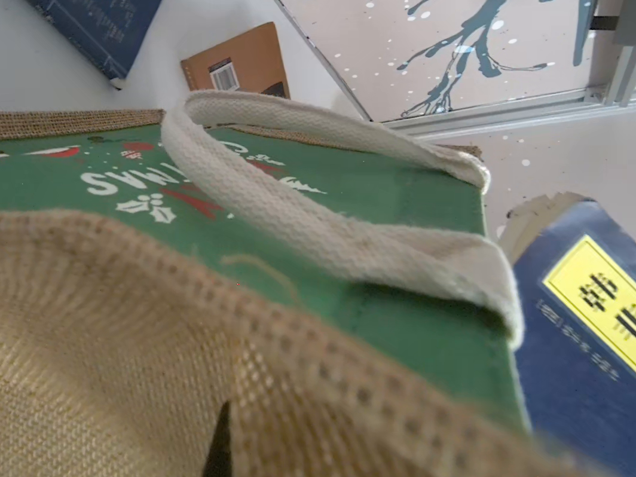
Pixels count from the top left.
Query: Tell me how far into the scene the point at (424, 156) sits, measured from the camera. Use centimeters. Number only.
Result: 20.7
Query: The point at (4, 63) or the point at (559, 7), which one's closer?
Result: point at (4, 63)
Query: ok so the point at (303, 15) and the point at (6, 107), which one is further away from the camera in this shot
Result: point at (303, 15)
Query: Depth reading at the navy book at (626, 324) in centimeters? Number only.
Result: 23.6
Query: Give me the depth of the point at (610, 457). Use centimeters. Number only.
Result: 23.2
